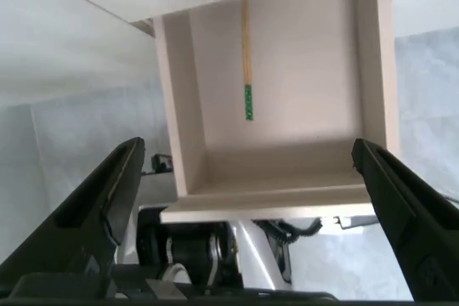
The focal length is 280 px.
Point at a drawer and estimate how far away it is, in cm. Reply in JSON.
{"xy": [263, 168], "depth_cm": 57.6}
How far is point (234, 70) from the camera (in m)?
0.551
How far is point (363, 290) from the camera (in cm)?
89.9
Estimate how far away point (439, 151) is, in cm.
79.8
